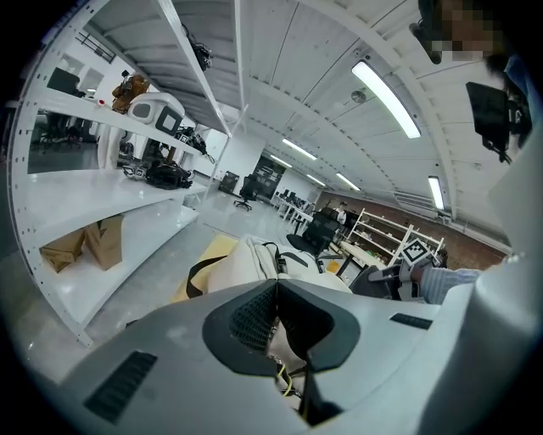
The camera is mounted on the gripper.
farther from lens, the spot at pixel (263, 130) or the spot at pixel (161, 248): the spot at pixel (263, 130)
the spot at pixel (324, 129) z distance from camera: 8.1ft
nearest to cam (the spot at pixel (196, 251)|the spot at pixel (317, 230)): the spot at pixel (196, 251)
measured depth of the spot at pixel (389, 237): 10.8ft
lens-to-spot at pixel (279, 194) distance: 17.6ft
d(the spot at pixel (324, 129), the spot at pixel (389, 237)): 12.2ft
